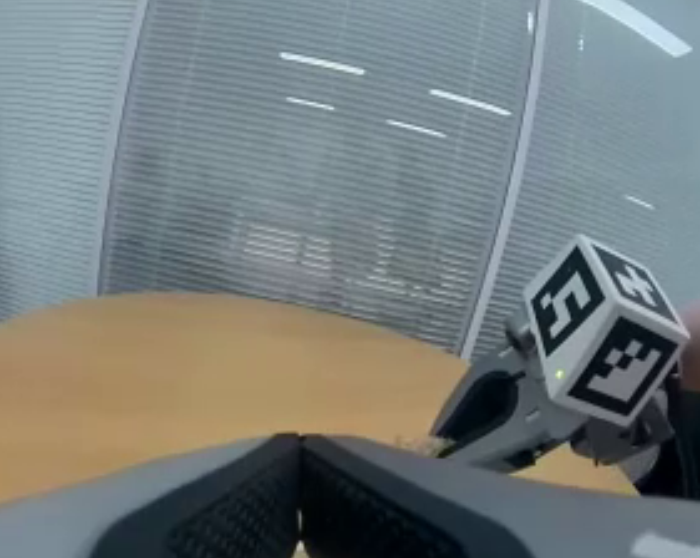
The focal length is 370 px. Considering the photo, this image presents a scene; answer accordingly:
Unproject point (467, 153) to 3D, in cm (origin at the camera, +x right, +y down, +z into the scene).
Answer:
(32.7, -34.1, 99.2)

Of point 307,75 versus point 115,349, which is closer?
point 115,349

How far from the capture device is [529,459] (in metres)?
0.249

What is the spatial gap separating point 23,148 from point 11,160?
0.208 feet

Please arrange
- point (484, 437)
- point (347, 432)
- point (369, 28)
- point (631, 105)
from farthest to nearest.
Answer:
point (631, 105) > point (369, 28) > point (347, 432) > point (484, 437)

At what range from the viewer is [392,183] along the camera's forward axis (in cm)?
98.8

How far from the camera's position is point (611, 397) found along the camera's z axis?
0.643 feet

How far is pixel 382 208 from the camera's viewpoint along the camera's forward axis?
100.0 cm

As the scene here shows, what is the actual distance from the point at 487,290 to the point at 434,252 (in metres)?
0.193

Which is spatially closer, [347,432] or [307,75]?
[347,432]

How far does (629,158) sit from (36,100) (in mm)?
1847

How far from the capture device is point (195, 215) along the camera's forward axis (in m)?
0.948

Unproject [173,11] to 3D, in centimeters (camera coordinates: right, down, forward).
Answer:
(-46.8, -73.7, 81.1)

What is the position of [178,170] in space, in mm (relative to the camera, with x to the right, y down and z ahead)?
(-459, -292, 915)

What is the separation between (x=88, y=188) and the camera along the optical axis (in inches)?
35.30

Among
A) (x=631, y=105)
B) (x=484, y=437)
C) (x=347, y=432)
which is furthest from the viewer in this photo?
(x=631, y=105)

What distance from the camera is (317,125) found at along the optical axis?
93.2cm

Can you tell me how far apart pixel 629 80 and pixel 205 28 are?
1304 millimetres

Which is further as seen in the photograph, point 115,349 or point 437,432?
point 115,349

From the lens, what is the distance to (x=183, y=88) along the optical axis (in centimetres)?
86.7

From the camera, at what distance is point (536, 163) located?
1.013 m

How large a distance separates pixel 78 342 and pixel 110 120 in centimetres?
69.8

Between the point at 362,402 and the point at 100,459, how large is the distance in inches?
14.92
